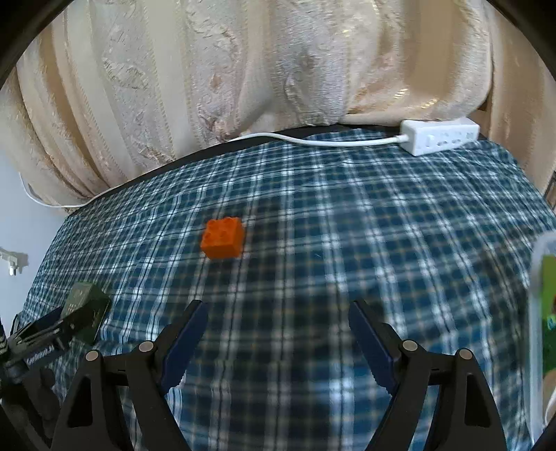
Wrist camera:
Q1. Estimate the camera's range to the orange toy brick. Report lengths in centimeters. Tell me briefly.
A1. From where the picture was taken, the orange toy brick is about 17.5 cm away.

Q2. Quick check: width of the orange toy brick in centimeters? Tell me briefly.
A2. To fit around the orange toy brick, the fingers should spread 4.0 cm.

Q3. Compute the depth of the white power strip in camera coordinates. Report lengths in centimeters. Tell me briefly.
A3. The depth of the white power strip is 21.1 cm.

